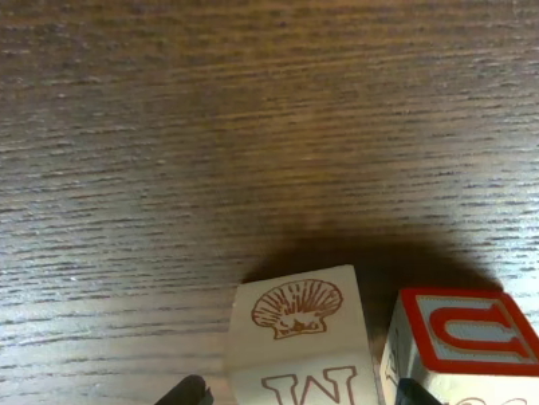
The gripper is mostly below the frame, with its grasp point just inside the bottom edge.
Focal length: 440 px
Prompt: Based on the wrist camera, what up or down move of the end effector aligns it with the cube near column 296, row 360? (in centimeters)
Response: Up by 1.0 centimetres.

